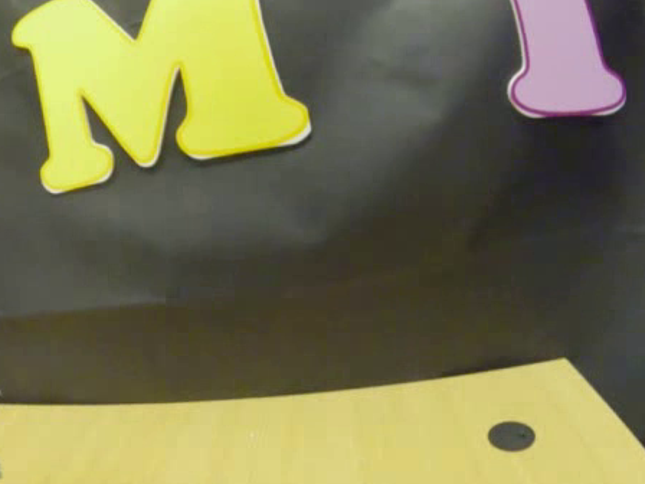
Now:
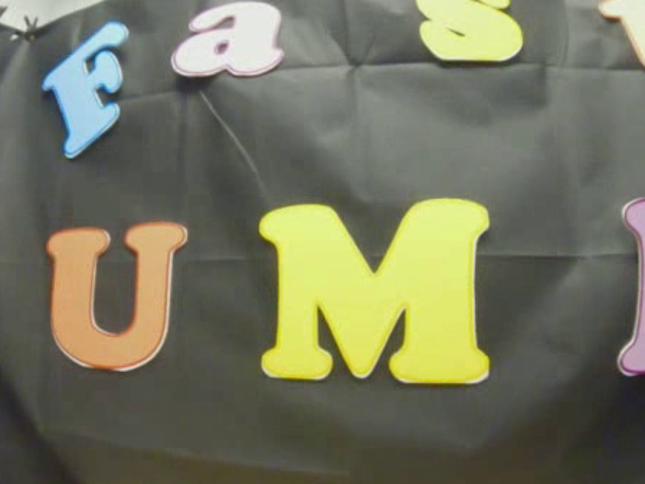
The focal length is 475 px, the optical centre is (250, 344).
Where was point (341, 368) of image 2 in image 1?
[124, 159]
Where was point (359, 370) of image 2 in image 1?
[143, 157]
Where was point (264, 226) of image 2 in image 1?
[16, 35]
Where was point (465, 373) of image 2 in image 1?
[279, 132]
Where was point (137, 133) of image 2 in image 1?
out of view
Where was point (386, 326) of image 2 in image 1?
[162, 95]
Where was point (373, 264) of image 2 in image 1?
[133, 31]
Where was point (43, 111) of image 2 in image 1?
out of view
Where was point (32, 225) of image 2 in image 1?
out of view
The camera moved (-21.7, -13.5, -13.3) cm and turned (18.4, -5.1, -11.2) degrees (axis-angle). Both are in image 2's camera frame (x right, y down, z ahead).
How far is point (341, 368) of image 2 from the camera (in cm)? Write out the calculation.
In image 1: (124, 159)
Lens distortion: too large to triangulate
Depth ~ 77.2 cm
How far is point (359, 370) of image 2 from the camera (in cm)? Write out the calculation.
In image 1: (143, 157)
Lens distortion: too large to triangulate
Depth ~ 75.7 cm
